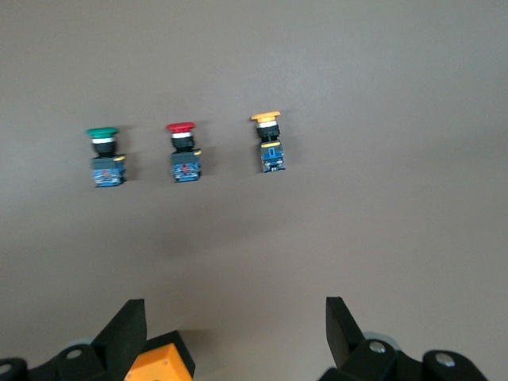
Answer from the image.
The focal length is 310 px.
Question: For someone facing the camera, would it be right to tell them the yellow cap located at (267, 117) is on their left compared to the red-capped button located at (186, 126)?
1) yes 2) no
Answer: 1)

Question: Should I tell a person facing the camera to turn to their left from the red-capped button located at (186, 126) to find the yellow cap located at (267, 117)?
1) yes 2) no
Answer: 1)

